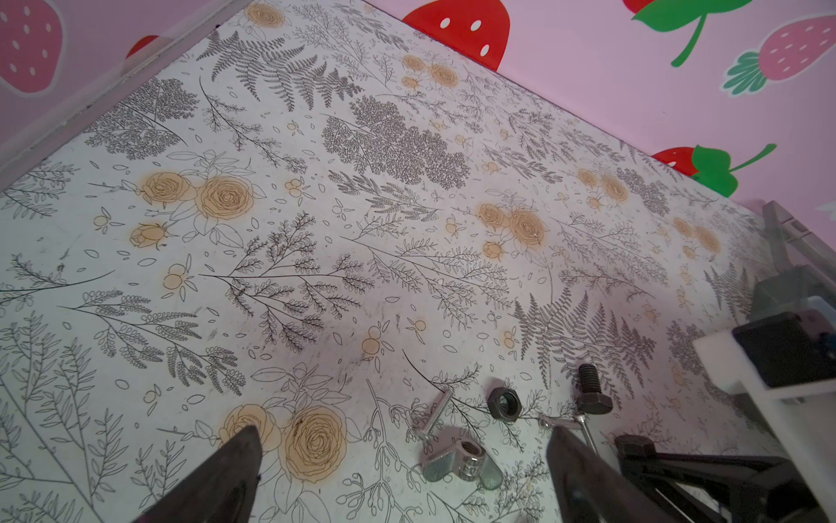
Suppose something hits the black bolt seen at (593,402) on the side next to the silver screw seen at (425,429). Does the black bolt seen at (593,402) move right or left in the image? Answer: right
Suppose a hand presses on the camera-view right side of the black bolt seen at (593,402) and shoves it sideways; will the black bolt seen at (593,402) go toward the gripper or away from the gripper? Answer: toward the gripper
